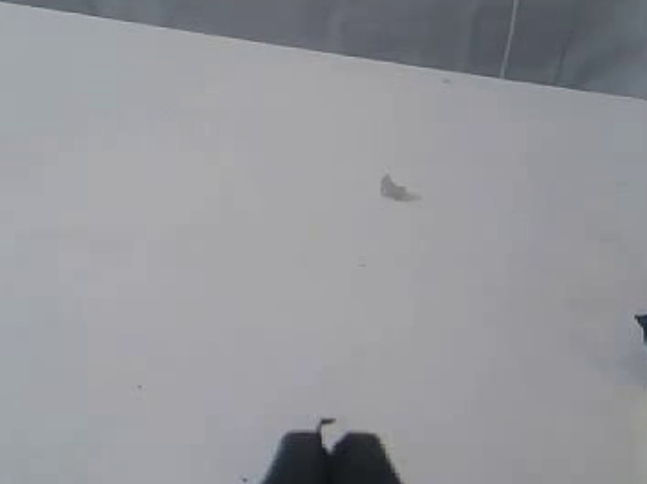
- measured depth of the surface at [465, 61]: 82 centimeters
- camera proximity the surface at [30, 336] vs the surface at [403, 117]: the surface at [30, 336]
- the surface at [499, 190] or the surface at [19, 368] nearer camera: the surface at [19, 368]
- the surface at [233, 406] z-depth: 36 centimeters
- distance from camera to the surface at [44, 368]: 36 centimeters
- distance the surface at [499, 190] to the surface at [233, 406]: 26 centimeters
